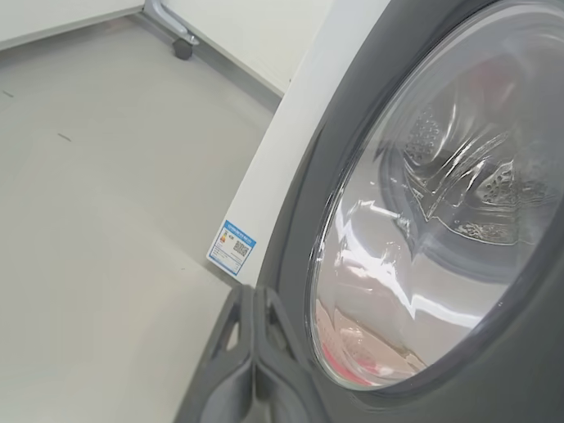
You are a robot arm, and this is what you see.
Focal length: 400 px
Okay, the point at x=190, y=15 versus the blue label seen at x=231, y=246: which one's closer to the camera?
The blue label seen at x=231, y=246, it seems.
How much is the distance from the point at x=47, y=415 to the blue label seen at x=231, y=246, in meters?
About 0.363 meters.
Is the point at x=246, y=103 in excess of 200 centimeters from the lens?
no
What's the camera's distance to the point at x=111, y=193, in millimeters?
680 millimeters.
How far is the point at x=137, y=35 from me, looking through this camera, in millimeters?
Maybe 1079 millimeters.
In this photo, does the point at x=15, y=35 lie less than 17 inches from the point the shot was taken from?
no
